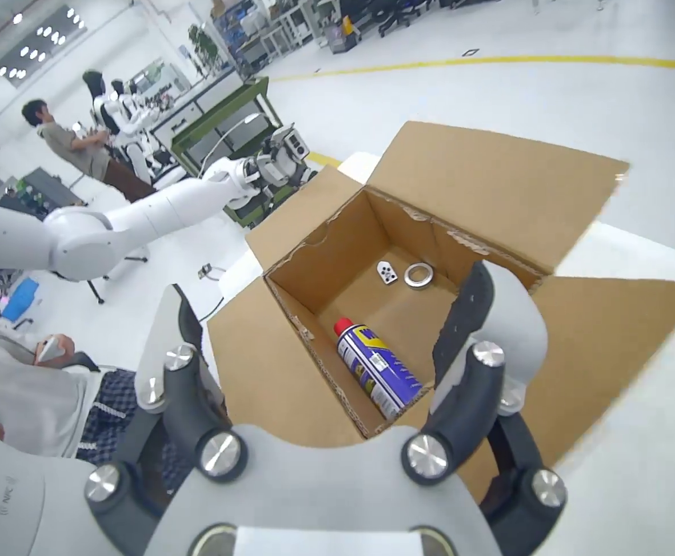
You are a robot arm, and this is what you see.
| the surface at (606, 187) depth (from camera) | 9.1 inches |
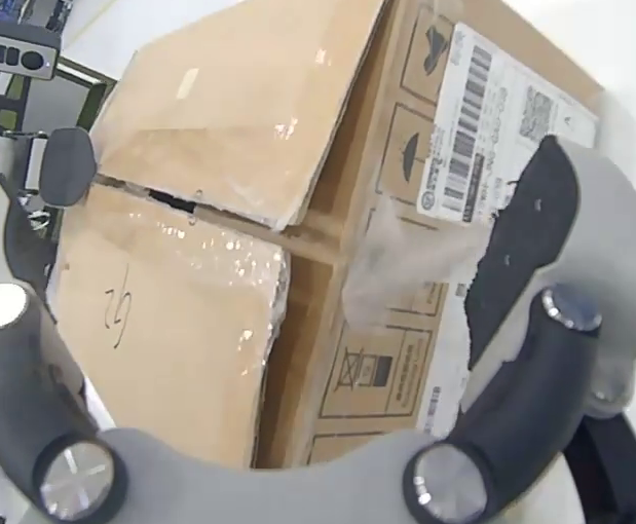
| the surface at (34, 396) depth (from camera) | 2.8 inches |
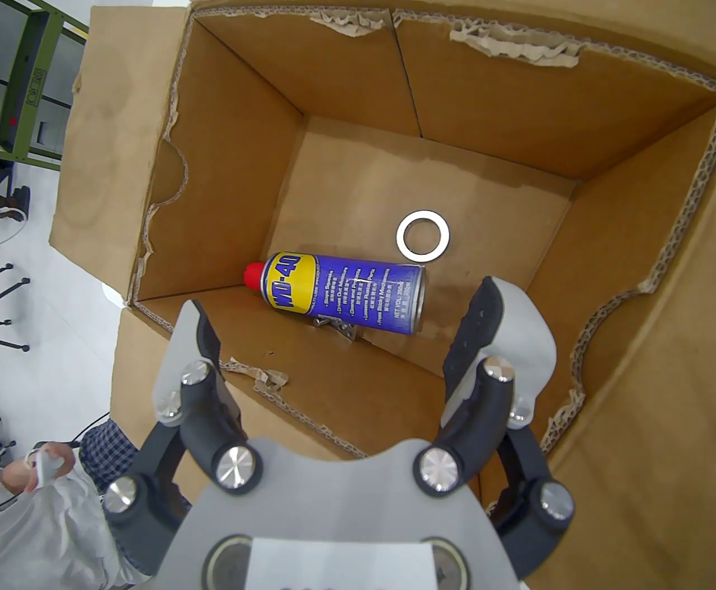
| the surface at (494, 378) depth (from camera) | 2.7 inches |
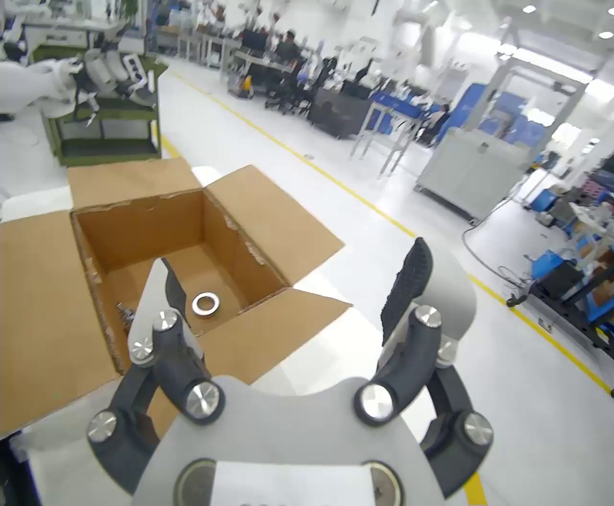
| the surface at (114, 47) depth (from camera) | 16.0 inches |
